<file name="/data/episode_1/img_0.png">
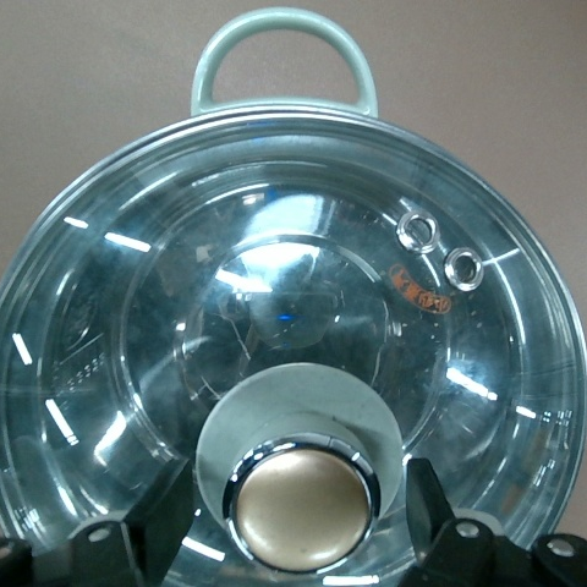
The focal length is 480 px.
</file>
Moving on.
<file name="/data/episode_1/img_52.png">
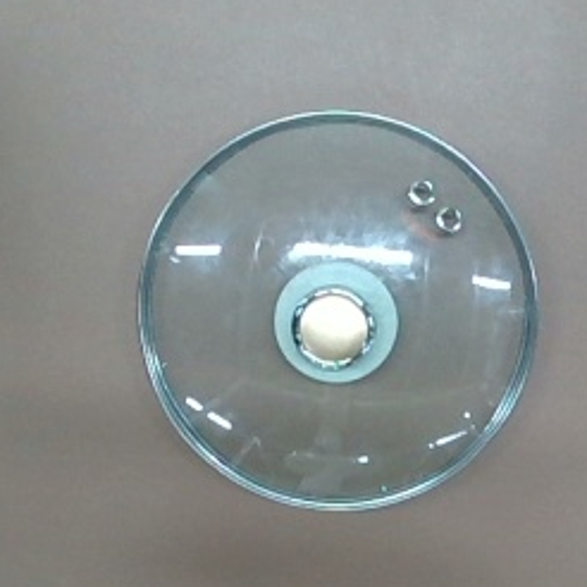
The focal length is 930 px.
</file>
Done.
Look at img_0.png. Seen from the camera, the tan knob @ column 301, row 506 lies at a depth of 5.4 inches.
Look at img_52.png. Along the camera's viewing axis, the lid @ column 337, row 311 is 20.3 inches out.
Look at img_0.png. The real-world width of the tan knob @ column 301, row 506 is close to 1.5 inches.
